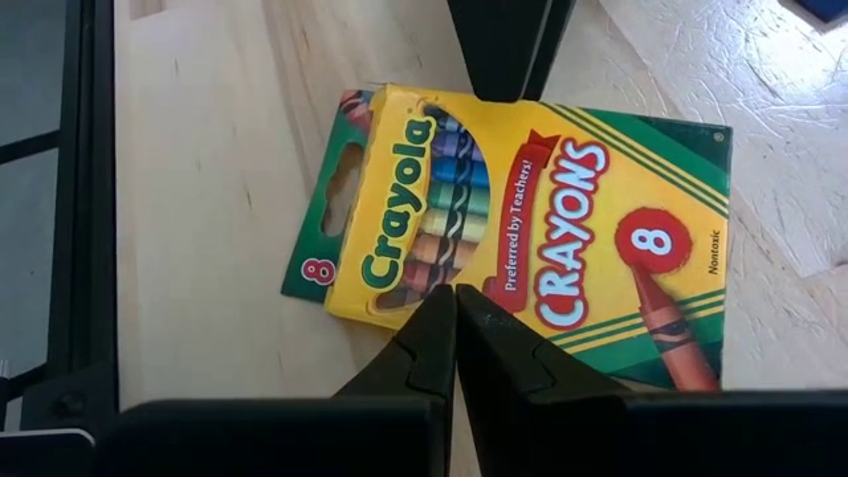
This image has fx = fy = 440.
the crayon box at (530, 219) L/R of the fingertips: right
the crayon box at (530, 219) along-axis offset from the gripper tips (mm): 14
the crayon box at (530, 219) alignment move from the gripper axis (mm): right by 18, then up by 20
